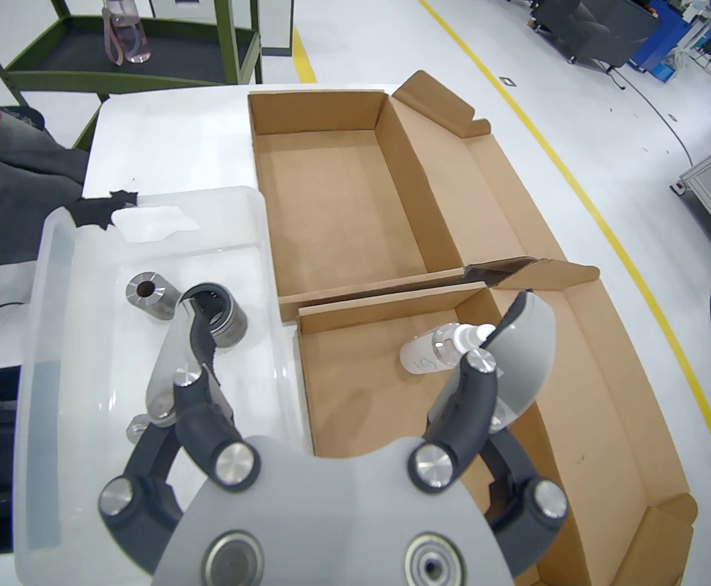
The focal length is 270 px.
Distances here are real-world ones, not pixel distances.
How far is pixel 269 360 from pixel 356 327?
0.11 m

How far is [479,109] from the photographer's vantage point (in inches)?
63.72

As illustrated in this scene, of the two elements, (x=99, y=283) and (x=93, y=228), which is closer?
(x=93, y=228)

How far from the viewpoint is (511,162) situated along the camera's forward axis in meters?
1.45

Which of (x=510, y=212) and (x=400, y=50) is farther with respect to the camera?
(x=400, y=50)

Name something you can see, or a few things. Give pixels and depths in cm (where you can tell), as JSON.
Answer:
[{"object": "clear plastic bin", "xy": [51, 343]}, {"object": "small white bottle", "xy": [425, 354], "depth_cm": 25.0}, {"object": "steel collet", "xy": [146, 295], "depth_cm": 27.1}, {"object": "black ring bearing", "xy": [224, 316]}, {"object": "small nut", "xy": [135, 427]}]

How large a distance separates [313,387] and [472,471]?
19.8 centimetres

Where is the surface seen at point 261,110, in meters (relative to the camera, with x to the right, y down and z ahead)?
(-0.127, -0.254, 0.388)

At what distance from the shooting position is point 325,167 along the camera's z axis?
1.361ft

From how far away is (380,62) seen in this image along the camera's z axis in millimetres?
1657

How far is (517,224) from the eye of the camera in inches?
17.64

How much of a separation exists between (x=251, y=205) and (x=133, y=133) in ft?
1.00

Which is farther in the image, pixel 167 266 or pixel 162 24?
pixel 162 24

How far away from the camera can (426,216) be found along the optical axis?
0.36m

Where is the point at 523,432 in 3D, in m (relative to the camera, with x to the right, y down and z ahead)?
(0.185, 0.159, 0.263)

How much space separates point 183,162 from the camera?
0.39 meters

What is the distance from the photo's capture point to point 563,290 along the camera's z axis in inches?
15.55

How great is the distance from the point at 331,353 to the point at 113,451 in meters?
0.24
